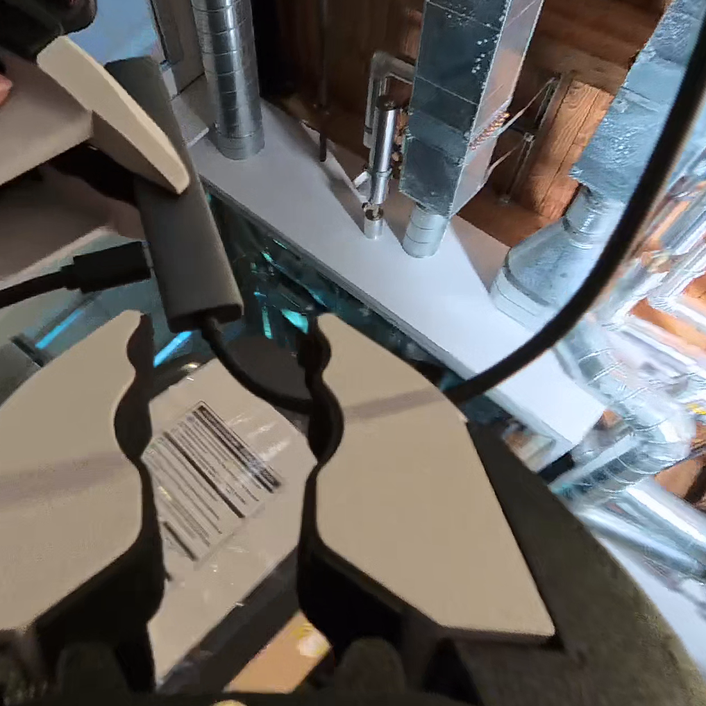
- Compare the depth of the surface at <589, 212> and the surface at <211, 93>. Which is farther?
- The surface at <211, 93>
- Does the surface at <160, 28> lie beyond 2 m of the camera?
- Yes
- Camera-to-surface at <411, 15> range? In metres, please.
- 3.02 m
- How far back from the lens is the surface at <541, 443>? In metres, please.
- 3.15 m
